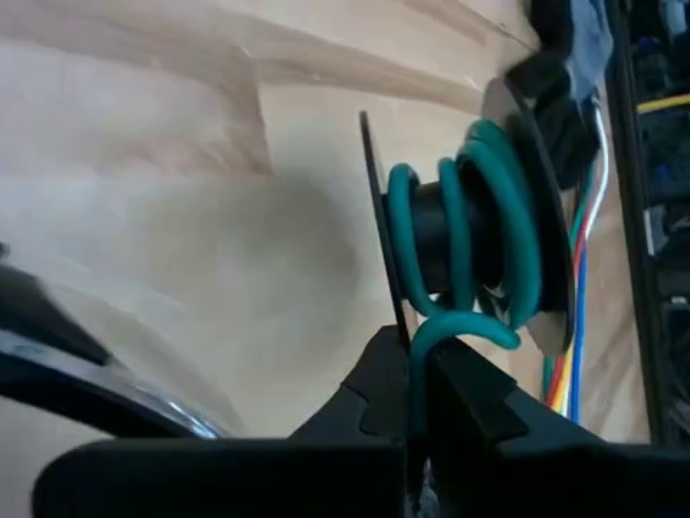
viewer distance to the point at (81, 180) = 11.2 centimeters
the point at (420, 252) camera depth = 10.8 centimeters
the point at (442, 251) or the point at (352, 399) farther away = the point at (442, 251)
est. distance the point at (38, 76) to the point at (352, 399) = 10.3 centimeters
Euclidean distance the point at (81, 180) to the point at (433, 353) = 9.1 centimeters
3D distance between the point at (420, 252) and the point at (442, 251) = 0.5 centimeters
